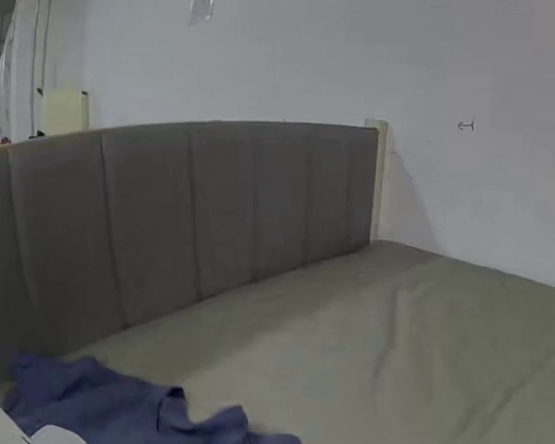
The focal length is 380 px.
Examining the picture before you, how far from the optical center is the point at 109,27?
278.2 cm

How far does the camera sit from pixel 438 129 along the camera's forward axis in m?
1.011

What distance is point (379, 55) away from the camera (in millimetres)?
1121

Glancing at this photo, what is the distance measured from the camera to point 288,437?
1.222 ft

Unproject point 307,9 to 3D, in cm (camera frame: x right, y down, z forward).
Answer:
(6.9, -80.7, 130.7)

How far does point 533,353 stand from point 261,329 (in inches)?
18.99

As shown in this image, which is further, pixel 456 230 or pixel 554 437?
pixel 456 230

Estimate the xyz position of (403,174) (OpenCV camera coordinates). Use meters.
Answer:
(0.381, -0.158, 1.122)

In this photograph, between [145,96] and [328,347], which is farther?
[145,96]

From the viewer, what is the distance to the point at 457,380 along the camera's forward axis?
0.458 meters

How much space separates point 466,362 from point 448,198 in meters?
0.631

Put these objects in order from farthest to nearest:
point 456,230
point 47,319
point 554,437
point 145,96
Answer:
point 145,96, point 456,230, point 47,319, point 554,437

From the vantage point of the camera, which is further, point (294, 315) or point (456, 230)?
point (456, 230)

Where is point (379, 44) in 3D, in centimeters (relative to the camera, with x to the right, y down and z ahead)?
(29.0, -58.5, 111.5)

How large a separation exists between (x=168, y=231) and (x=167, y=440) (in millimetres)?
395

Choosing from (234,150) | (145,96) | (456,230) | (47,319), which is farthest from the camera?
(145,96)

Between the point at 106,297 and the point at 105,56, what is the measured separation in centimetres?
298.7

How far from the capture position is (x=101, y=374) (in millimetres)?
501

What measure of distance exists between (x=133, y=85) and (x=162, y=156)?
217.9 cm

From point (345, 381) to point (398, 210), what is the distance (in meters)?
0.780

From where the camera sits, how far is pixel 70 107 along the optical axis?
124.75 inches

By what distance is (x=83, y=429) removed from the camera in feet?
1.290

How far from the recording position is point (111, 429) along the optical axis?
0.394 metres
